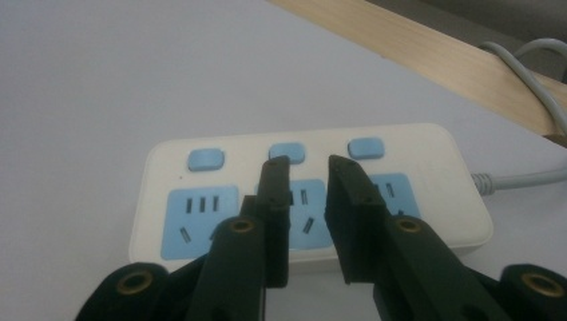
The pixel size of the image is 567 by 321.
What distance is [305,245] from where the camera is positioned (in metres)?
0.128

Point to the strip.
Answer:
(433, 194)

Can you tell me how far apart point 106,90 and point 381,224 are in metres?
0.229

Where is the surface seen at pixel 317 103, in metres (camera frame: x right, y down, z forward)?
(0.025, -0.041, 0.213)

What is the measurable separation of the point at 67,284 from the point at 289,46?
0.729ft

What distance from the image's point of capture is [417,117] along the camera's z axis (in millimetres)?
205

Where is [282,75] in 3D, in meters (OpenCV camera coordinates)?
(0.000, -0.067, 0.229)

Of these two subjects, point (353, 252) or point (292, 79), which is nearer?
point (353, 252)

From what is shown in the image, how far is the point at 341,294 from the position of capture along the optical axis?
0.145 meters

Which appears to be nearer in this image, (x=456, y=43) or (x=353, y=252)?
(x=353, y=252)

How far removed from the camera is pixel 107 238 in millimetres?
161

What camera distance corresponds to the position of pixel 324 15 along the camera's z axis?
30.3cm

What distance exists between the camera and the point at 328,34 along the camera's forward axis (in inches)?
10.09

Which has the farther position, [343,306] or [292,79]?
[292,79]

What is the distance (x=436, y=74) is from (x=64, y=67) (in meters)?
0.315

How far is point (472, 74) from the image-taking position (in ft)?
0.841

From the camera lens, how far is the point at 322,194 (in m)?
0.140

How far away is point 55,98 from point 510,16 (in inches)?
56.61
